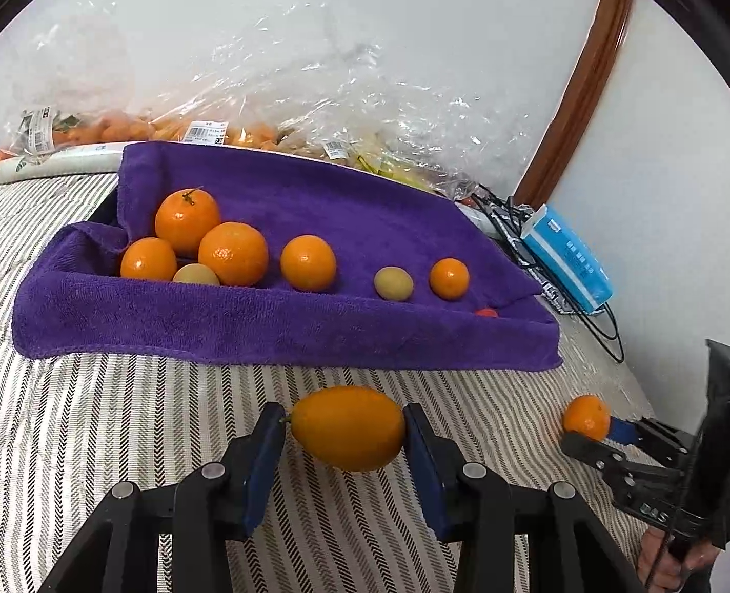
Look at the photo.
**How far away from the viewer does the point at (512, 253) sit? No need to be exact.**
~0.41 m.

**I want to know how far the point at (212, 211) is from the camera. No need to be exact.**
~0.17 m.

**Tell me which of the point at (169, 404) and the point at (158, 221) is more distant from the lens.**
The point at (158, 221).

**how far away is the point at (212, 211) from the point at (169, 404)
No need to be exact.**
~0.11 m.

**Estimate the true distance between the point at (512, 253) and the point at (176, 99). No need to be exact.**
~0.50 m.

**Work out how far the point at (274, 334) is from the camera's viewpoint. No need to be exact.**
~0.14 m.

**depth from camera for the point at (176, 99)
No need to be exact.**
~0.29 m.

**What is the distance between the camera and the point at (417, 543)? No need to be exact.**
~0.10 m.

